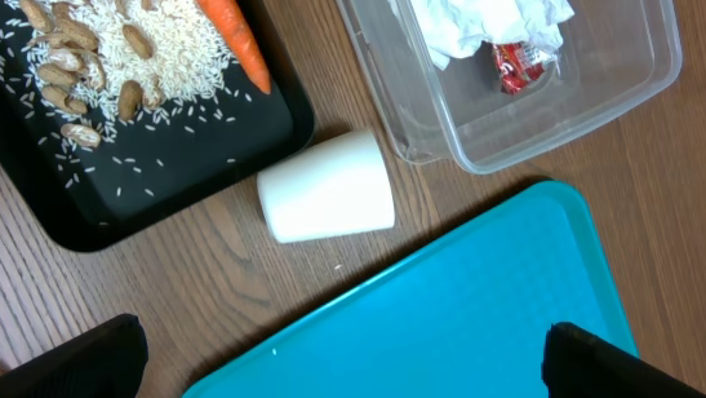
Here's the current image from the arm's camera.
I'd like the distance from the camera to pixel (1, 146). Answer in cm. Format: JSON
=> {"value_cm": 26.3}
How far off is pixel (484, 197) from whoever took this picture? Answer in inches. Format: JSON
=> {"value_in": 15.1}
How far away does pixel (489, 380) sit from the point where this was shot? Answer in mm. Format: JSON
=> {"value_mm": 411}
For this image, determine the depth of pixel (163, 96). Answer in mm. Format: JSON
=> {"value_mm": 295}
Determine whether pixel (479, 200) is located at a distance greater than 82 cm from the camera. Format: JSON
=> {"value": false}
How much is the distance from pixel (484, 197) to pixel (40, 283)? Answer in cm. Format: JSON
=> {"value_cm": 36.1}
